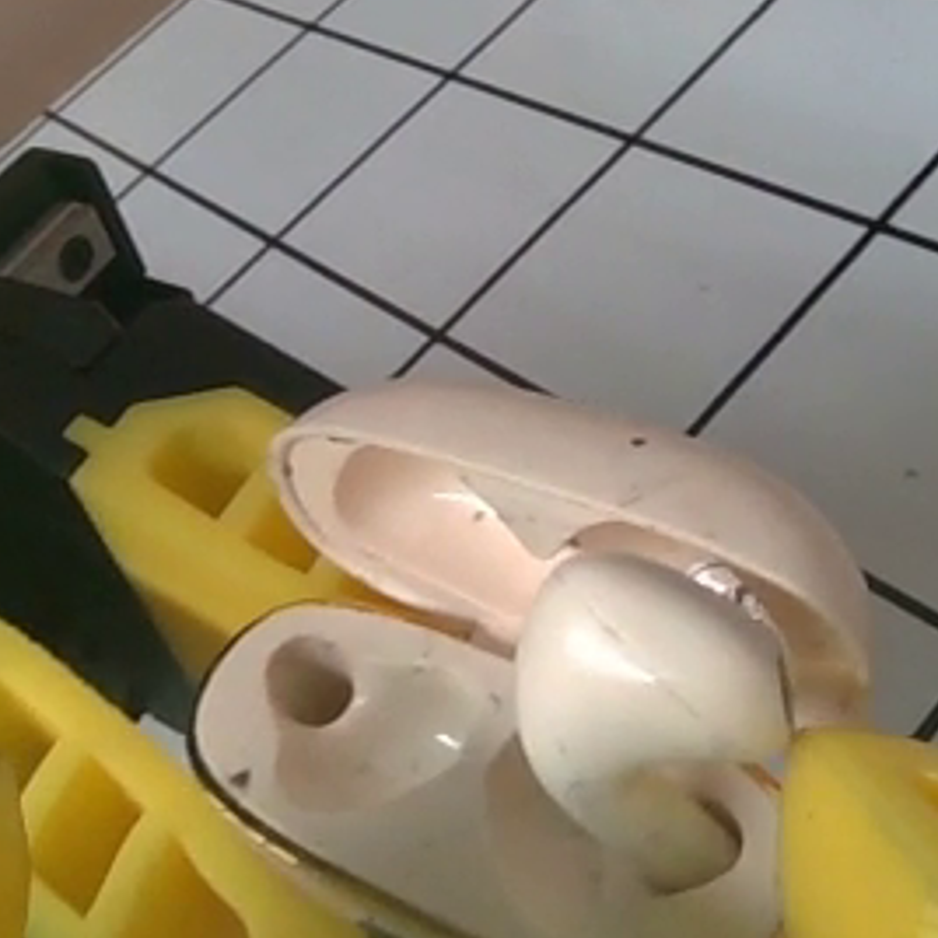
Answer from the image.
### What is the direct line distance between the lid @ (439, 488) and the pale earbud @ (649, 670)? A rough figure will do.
1 inch

